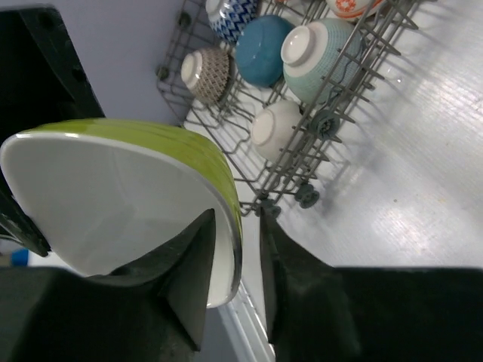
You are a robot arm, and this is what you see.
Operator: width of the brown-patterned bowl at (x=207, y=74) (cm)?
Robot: Maybe 10.2 cm.
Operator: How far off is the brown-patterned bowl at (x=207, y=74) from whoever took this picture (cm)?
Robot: The depth is 57.1 cm.
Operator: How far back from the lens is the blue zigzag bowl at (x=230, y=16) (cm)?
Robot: The camera is 53.4 cm from the blue zigzag bowl at (x=230, y=16).
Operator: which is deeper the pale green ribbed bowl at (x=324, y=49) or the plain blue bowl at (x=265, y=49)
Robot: The plain blue bowl is further.
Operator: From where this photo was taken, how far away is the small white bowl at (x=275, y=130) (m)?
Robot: Somewhere near 0.410 m.
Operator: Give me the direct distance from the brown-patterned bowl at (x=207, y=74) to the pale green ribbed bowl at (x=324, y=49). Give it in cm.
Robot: About 28.4 cm apart.
